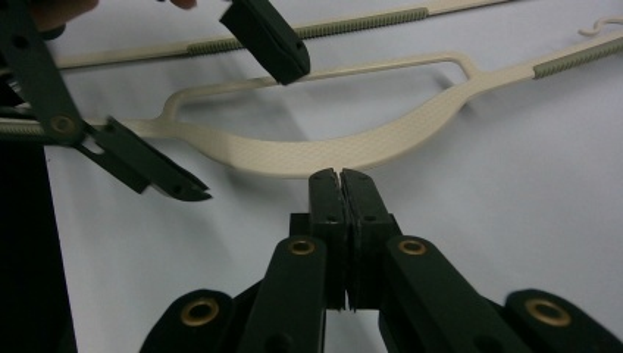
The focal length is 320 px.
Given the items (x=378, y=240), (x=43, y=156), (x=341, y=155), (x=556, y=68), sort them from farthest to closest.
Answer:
(x=43, y=156) > (x=556, y=68) > (x=341, y=155) > (x=378, y=240)

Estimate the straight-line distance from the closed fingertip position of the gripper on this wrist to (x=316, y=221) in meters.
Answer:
0.04

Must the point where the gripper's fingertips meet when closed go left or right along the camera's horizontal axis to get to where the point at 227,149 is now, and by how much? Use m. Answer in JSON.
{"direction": "left", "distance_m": 0.040}

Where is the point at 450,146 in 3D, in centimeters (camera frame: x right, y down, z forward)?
(6.8, -1.4, 15.6)

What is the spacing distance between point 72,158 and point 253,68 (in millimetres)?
112

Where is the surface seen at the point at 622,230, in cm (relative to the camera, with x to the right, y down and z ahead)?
(12.9, 2.2, 13.2)

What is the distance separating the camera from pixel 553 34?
180 mm

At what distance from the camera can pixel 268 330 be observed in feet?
0.16

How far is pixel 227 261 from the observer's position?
0.14 m

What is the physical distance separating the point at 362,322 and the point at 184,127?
0.11 meters

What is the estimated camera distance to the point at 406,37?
0.625ft

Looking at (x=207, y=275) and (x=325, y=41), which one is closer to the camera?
(x=207, y=275)

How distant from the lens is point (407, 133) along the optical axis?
12.7 centimetres

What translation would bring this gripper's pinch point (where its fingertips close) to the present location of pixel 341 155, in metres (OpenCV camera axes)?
(0.003, -0.014, 0.006)

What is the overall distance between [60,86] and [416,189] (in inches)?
5.45

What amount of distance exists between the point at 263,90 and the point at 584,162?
0.16 meters

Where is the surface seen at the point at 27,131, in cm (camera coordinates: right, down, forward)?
(-8.6, -1.3, 9.6)

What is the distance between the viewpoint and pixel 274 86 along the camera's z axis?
0.603 feet

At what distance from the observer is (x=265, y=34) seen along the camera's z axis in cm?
12.9

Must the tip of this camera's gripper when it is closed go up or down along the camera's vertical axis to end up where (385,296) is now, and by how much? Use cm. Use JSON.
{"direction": "down", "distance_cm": 2.1}

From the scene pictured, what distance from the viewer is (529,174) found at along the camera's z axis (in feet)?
0.48

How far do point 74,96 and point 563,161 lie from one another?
27.1 centimetres

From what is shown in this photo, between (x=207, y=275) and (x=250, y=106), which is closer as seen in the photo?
(x=207, y=275)

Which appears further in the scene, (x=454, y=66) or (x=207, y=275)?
(x=454, y=66)

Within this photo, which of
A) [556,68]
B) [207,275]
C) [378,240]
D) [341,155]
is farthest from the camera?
[556,68]

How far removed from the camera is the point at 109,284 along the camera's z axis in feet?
0.47

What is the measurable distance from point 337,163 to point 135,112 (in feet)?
0.44
